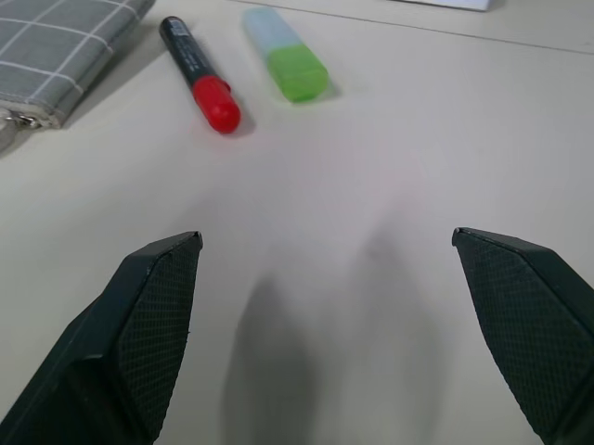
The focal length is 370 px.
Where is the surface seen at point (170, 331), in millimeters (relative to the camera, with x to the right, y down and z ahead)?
(-25, 23, 75)

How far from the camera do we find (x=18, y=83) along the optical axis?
18.3 cm

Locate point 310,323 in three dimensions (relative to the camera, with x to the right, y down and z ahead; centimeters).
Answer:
(0.6, 3.2, 11.7)

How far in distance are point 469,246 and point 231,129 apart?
0.124 m

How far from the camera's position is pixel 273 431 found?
97 millimetres

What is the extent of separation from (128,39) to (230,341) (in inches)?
9.02

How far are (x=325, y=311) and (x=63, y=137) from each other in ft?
0.504

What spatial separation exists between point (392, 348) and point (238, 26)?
243mm

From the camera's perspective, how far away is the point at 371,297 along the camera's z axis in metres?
0.121

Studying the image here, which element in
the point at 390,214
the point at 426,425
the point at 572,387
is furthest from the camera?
the point at 390,214

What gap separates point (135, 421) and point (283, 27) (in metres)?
0.232

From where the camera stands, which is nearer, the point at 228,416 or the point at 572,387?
the point at 572,387

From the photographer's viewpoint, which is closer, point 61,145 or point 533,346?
point 533,346

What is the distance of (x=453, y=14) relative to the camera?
268 millimetres

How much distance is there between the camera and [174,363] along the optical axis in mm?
76

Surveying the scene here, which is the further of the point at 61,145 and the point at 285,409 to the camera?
the point at 61,145

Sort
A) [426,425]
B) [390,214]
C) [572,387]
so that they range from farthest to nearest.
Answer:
[390,214], [426,425], [572,387]

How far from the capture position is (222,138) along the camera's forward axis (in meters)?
0.175

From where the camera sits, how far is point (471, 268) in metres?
0.094

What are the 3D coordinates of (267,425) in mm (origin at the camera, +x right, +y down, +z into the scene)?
(-7, 55, 98)

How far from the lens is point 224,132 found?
178 millimetres

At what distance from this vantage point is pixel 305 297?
0.122m

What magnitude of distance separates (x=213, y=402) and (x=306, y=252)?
0.057m
